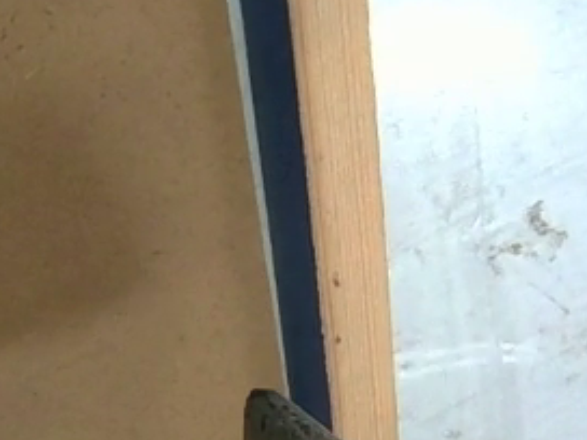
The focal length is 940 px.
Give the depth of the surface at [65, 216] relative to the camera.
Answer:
I'd say 16.8 cm.
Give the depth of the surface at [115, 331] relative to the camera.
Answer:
I'd say 18.1 cm.
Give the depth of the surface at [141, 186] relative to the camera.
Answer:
I'd say 17.4 cm.
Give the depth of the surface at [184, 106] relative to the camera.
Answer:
I'd say 17.3 cm.
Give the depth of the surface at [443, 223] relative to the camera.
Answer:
I'd say 21.4 cm.
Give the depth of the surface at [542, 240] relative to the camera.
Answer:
I'd say 22.9 cm.
